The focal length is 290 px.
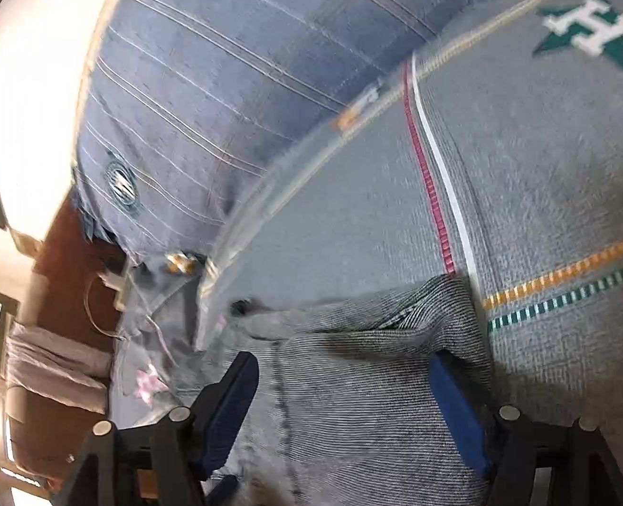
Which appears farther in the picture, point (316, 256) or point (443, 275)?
point (316, 256)

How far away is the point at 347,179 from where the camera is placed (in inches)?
9.33

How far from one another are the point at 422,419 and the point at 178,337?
1.651 ft

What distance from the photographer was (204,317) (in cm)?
49.3

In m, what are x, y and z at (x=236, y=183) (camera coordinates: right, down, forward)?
(-0.114, -0.105, 0.425)

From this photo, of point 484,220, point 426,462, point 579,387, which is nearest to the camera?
point 579,387

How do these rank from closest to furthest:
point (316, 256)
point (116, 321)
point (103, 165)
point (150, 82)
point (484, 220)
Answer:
1. point (484, 220)
2. point (316, 256)
3. point (150, 82)
4. point (103, 165)
5. point (116, 321)

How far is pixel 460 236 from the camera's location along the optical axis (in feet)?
0.410

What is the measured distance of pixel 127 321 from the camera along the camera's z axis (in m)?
0.585

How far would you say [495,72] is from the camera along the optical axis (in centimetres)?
13.5

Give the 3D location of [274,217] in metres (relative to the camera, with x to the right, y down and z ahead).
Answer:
(-0.044, -0.042, 0.344)

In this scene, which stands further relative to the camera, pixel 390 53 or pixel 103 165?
pixel 103 165

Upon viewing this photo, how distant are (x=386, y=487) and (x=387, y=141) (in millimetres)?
221

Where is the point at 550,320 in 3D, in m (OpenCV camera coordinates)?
(0.085, 0.023, 0.077)

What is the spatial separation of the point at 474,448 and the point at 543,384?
4.3 cm

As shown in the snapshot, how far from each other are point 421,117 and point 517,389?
0.182 m

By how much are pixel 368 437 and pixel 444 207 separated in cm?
11.8

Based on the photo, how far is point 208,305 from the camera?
1.584 feet

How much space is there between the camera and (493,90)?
13.3 cm

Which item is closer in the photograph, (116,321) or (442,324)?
(442,324)

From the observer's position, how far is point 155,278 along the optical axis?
57.0 centimetres

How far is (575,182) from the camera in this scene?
0.081 m

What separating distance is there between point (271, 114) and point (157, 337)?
0.444 meters
